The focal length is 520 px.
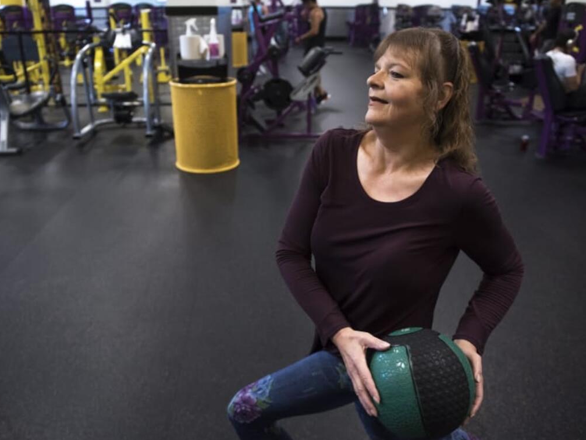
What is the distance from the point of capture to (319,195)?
107 cm

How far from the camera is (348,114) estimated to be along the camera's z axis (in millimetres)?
6500

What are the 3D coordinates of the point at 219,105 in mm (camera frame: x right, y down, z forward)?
(-575, -892, 4055)

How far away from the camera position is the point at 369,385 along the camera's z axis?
891mm

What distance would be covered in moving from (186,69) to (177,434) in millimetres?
3174

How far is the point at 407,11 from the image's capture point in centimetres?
1297

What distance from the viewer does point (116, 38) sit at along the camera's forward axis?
519 cm

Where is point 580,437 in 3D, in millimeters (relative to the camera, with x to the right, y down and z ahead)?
(918, 695, 1679)

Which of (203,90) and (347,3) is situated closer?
(203,90)

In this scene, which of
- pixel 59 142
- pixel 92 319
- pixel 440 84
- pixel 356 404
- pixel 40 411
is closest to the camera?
pixel 440 84

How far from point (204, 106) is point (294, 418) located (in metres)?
2.81

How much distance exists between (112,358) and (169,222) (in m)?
1.38

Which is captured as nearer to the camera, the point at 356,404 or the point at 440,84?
the point at 440,84

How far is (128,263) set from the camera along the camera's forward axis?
277cm

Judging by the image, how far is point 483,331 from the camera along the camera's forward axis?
99cm

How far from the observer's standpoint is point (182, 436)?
5.47 ft

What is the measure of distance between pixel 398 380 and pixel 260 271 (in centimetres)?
186

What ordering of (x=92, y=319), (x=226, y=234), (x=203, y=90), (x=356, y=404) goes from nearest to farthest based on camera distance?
1. (x=356, y=404)
2. (x=92, y=319)
3. (x=226, y=234)
4. (x=203, y=90)

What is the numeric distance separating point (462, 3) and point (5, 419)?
16.9 meters

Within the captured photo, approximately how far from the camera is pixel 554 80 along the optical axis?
4.43 m

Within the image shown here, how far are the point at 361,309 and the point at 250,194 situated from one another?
2806 mm

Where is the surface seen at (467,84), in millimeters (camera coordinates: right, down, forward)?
(329, -255, 980)
